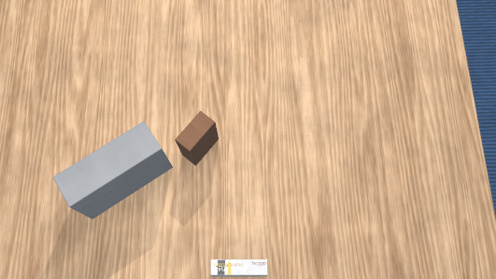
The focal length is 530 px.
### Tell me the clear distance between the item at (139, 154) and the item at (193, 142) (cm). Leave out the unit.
2.3

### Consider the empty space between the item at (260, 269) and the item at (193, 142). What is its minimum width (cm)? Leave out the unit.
15.1

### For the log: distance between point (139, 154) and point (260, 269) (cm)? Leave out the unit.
24.0

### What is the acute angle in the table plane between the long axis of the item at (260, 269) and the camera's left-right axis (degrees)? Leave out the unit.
0

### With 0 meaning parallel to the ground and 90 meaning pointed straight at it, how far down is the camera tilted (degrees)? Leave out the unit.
73

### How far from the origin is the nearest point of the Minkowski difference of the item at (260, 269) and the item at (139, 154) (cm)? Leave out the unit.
15.8

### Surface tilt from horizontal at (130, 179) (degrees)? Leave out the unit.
90

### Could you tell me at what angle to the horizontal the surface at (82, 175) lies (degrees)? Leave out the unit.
0

